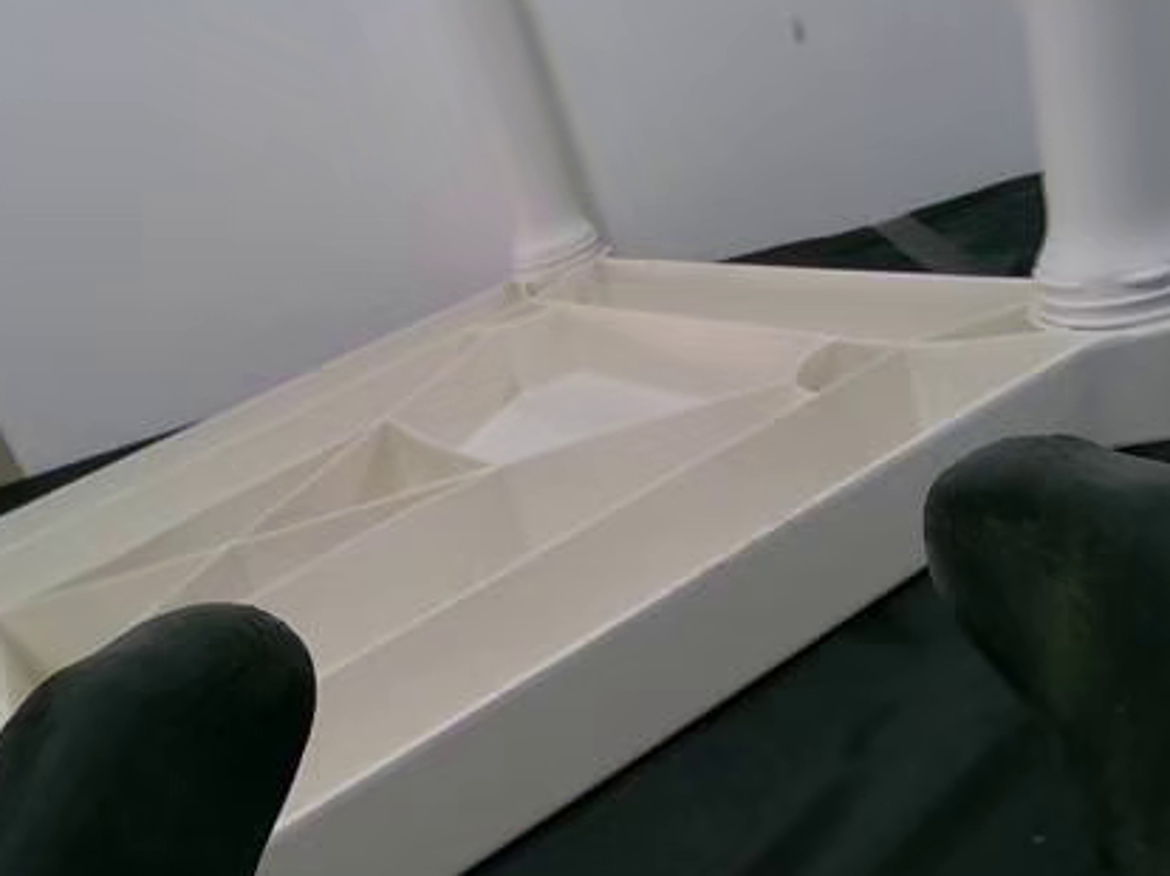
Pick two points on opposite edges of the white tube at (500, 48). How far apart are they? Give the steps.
Real size ~ 3.7 cm
Endpoints: (462, 59), (536, 39)
Size in the image = sqrt((536 - 462)**2 + (59 - 39)**2) = 77 px
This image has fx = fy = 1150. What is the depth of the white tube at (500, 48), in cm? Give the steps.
Distance = focal length * real size / size in the image = 1150 * 3.7 / 77 = 55.3 cm
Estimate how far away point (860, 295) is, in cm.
33.8
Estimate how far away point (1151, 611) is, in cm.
7.2
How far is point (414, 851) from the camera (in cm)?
20.8
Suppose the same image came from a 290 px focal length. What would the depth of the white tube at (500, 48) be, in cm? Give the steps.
Distance = focal length * real size / size in the image = 290 * 3.7 / 77 = 13.9 cm
